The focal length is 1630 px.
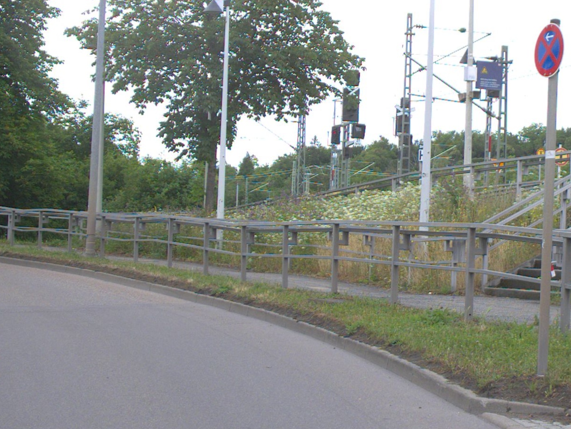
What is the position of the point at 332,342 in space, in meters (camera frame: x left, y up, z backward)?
(-0.51, -1.41, -18.08)

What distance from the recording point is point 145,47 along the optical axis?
4246 cm

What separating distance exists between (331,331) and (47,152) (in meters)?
37.7

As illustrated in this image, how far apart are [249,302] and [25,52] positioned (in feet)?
110

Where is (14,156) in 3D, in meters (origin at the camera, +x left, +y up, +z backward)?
(9.04, 1.91, -54.84)

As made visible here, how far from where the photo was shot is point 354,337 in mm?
17339

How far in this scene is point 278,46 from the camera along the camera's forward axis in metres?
41.8

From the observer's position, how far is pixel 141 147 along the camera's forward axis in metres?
63.3

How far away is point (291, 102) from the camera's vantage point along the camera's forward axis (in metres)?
42.1

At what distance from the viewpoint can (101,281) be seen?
29727 mm

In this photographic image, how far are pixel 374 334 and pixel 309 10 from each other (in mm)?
26179

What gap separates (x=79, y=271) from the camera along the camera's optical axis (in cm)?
3284

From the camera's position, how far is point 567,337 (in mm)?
15067

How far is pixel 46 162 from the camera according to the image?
177 ft

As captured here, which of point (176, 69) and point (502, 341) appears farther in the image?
point (176, 69)

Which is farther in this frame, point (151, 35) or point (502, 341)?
point (151, 35)

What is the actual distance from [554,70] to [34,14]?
44.3m

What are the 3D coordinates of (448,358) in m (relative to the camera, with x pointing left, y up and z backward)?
(-1.43, -1.25, -14.25)

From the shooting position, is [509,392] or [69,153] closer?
[509,392]

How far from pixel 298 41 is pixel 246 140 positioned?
11.5ft

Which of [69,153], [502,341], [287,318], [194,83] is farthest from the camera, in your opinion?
[69,153]

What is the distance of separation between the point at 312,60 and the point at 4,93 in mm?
16290

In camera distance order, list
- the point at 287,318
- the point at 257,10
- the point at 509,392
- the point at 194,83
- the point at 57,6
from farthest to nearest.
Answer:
the point at 57,6, the point at 194,83, the point at 257,10, the point at 287,318, the point at 509,392
